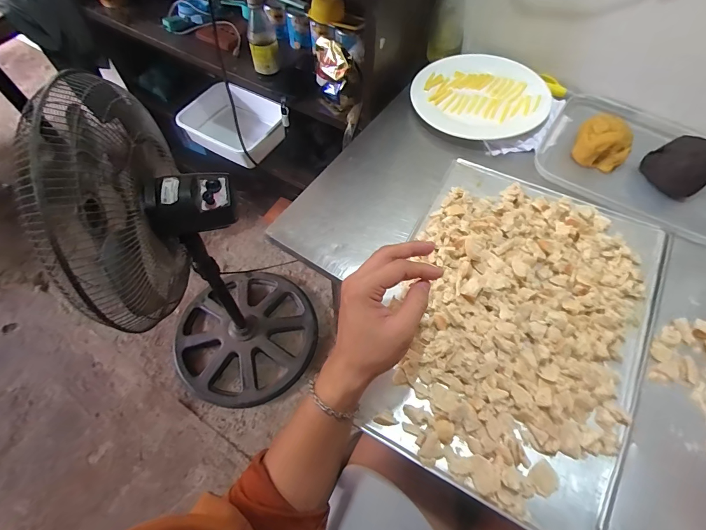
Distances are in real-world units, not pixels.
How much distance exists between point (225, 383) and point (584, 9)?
1.310 meters

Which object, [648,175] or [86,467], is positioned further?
[86,467]

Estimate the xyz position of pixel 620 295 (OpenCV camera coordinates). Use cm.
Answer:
(35.9, 4.1, 48.3)

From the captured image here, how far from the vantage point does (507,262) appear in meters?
0.501

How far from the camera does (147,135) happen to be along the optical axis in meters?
0.677

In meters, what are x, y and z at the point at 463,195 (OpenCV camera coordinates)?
(0.176, -0.111, 0.570)

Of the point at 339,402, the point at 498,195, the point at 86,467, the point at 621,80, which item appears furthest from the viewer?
the point at 86,467

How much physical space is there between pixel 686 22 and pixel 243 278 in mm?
1361

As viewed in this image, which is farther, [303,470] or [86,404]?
[86,404]

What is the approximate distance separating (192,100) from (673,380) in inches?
52.19

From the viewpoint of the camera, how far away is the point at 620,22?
24.10 inches

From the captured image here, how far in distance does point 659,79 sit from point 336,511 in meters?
0.907

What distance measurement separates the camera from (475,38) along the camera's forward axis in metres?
0.760

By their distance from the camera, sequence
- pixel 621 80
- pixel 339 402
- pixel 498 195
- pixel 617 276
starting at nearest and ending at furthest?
pixel 339 402 → pixel 617 276 → pixel 498 195 → pixel 621 80

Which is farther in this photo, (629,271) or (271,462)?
(629,271)

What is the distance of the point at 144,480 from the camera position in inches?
41.60

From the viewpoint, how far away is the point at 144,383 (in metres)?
1.166

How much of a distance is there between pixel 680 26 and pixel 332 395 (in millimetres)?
776

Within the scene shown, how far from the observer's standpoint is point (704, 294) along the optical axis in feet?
1.669

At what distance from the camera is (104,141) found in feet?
2.076

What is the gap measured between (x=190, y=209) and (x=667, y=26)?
2.968 feet

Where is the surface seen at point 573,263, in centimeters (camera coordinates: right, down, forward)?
(31.4, -0.2, 51.2)

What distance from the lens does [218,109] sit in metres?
1.228
